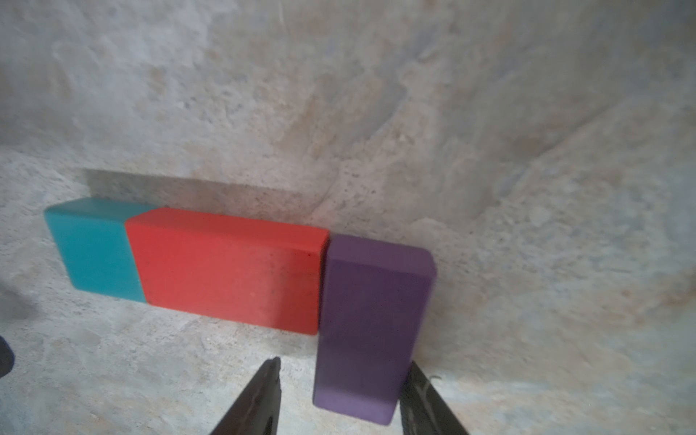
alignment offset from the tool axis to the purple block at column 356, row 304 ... Right 0.5 cm, then up 3.8 cm
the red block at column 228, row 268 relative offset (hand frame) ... Left 3.4 cm, then up 4.5 cm, then back 0.2 cm
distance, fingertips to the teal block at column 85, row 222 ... 9.7 cm
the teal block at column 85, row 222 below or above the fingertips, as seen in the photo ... Above
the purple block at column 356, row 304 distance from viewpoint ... 7.0 cm
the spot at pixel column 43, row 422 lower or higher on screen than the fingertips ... Lower
